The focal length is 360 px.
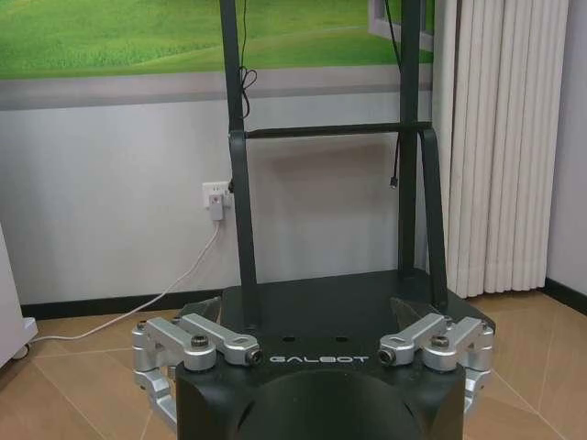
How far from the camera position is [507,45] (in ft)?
3.34

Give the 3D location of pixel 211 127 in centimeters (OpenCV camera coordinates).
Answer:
(-24.4, -29.7, 113.0)

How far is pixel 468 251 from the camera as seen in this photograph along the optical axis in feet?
3.74

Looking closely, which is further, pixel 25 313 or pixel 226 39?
pixel 25 313

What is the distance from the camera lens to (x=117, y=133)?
3.631 ft

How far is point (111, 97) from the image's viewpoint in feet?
3.55

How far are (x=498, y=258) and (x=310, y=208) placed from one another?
0.63 m

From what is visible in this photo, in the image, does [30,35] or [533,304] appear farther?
[533,304]

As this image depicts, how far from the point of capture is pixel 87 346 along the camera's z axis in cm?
104.6

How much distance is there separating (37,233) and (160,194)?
0.42m

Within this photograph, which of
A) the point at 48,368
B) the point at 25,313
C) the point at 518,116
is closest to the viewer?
the point at 48,368

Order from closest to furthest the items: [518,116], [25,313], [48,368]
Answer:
[48,368] < [518,116] < [25,313]

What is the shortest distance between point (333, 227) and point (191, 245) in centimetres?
48.7

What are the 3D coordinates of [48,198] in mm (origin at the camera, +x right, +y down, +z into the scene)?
(-764, -75, 1131)

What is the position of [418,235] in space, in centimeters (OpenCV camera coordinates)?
(44.5, 4.5, 123.1)

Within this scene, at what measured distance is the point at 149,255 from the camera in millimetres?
1206

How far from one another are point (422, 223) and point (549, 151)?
432 mm

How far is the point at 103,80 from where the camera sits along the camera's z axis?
1069mm

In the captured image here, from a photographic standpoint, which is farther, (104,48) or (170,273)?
(170,273)

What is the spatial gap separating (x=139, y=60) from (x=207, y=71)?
0.658 feet

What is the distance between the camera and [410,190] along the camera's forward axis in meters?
1.11

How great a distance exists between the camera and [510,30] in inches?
39.78

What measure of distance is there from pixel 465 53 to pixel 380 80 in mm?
250
